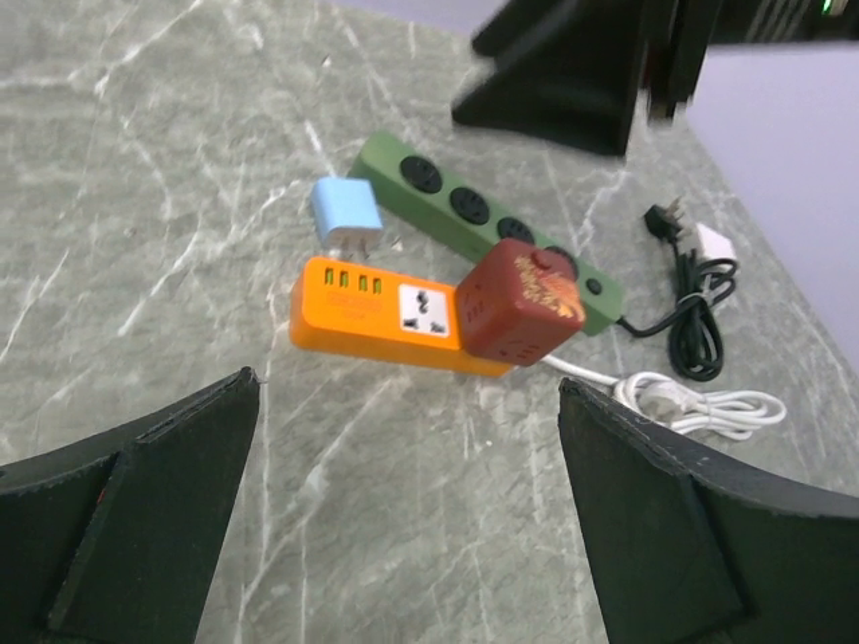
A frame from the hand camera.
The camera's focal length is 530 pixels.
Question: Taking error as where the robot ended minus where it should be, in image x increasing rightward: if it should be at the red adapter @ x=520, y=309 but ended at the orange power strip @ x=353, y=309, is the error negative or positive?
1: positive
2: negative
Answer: 2: negative

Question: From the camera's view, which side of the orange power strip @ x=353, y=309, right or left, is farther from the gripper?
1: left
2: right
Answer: 1: left

